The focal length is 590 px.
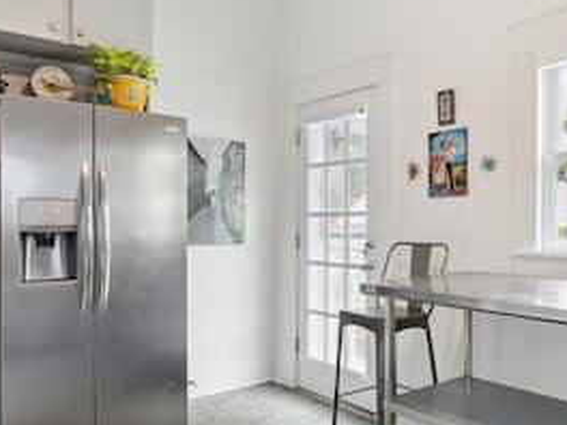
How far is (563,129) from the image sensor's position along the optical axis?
8.81 feet

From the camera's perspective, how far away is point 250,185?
4280mm

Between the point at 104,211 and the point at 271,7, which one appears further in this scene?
the point at 271,7

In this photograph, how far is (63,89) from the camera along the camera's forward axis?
327 cm

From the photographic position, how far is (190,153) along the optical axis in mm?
4016

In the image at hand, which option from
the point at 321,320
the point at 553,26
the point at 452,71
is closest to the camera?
the point at 553,26

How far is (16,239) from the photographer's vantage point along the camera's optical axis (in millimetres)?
2703

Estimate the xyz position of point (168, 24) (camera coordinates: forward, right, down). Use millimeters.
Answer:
(4002, -739, -1223)

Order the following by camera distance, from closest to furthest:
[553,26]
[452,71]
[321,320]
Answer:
[553,26]
[452,71]
[321,320]

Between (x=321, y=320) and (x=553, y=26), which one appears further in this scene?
(x=321, y=320)

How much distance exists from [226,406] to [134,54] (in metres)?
2.21

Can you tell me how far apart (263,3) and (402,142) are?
1.75 metres

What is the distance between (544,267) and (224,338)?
2298 mm

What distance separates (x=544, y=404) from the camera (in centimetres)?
229

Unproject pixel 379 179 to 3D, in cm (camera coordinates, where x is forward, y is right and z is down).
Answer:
(351, 59, -19)

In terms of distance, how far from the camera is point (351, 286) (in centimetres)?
374

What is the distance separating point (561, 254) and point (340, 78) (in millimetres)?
1854

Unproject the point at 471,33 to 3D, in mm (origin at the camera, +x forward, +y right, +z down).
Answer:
(3021, 975, -912)

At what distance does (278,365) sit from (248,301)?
0.55 meters

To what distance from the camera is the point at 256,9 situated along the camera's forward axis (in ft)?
14.4

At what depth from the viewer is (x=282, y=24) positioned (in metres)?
4.41

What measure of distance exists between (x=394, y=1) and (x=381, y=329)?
6.42ft
